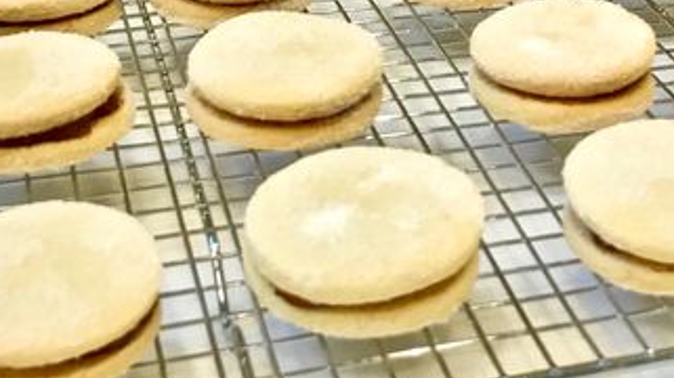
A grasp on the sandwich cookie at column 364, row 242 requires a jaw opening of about 6 centimetres.
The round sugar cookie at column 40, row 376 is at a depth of 41 centimetres.
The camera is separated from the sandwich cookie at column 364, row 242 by 45 centimetres.
